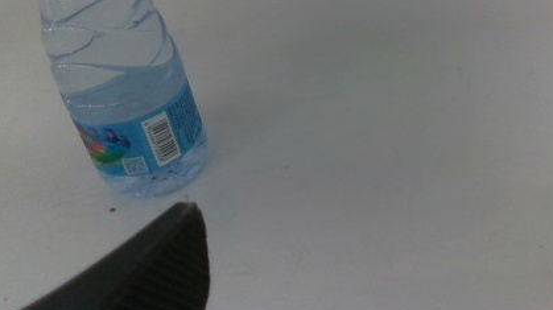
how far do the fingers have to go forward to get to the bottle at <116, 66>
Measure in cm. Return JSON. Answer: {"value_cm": 18.9}
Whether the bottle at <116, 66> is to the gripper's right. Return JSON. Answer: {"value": false}
